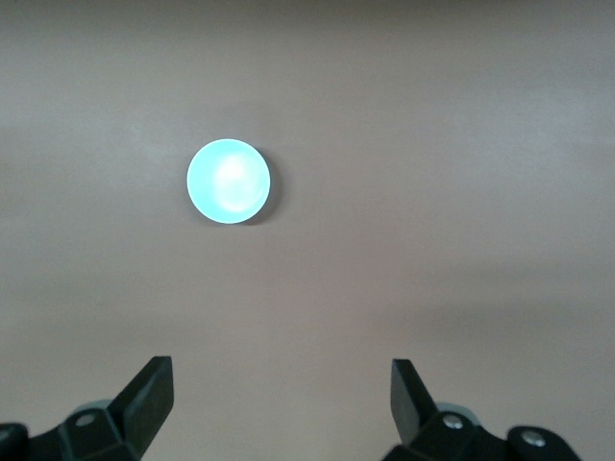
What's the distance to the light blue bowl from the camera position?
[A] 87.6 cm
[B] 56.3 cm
B
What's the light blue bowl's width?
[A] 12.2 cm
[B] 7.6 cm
A
